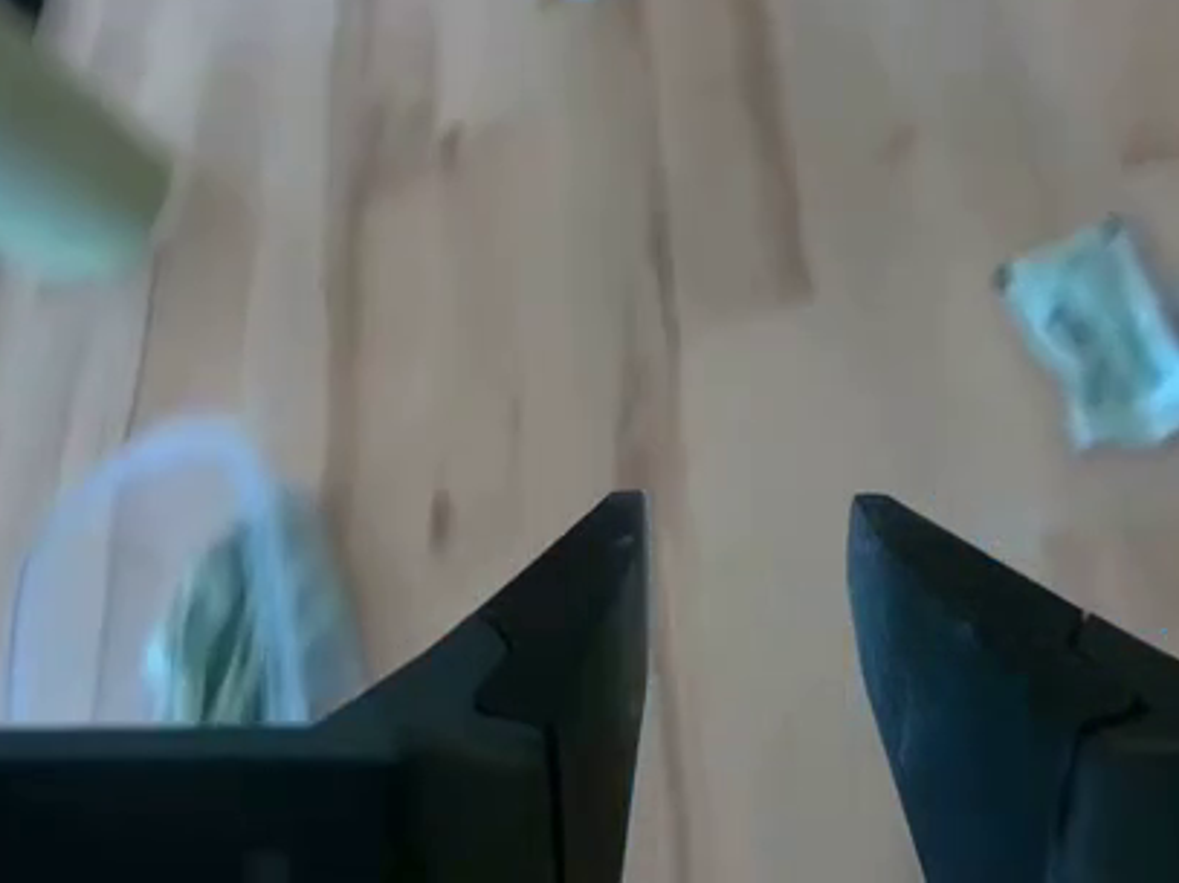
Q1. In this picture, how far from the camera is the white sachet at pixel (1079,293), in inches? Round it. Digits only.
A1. 9

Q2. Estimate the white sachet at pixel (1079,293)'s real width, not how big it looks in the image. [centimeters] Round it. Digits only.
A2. 3

